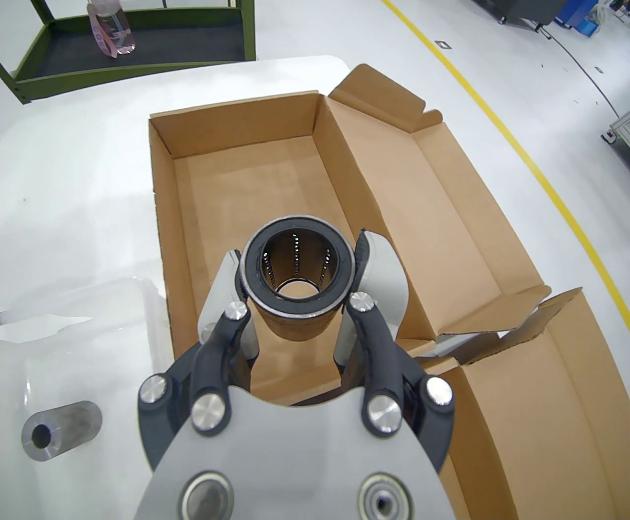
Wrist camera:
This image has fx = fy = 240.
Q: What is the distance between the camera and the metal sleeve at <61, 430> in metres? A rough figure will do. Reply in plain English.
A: The metal sleeve at <61, 430> lies at roughly 0.16 m from the camera.
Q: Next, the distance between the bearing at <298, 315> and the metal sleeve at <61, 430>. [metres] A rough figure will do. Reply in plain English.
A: The vector from the bearing at <298, 315> to the metal sleeve at <61, 430> has a length of 0.23 m.
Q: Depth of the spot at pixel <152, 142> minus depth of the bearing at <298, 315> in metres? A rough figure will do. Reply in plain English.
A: Along the viewing axis, the spot at pixel <152, 142> lies beyond the bearing at <298, 315> by 0.16 m.
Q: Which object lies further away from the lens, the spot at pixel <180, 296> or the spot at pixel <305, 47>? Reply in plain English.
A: Between the spot at pixel <180, 296> and the spot at pixel <305, 47>, the more distant from the lens is the spot at pixel <305, 47>.
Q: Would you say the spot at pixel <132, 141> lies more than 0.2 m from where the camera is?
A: Yep.
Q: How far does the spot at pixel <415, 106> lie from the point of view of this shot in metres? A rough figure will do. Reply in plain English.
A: The distance from the camera to the spot at pixel <415, 106> is 0.35 m.
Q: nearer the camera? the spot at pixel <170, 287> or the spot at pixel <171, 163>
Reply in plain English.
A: In this photo, of the spot at pixel <170, 287> and the spot at pixel <171, 163>, the one closer to the camera is the spot at pixel <170, 287>.
